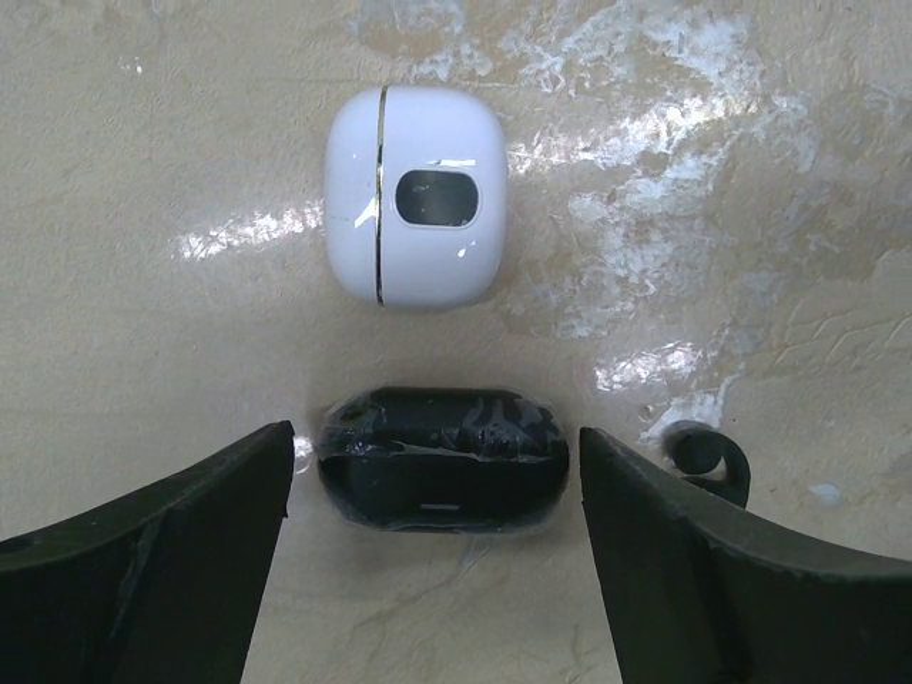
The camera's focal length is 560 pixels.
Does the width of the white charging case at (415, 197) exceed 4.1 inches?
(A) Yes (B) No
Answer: B
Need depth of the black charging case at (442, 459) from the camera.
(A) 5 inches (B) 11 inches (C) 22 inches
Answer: A
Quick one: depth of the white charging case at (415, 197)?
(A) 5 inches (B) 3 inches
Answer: A
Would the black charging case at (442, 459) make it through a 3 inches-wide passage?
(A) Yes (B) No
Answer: A
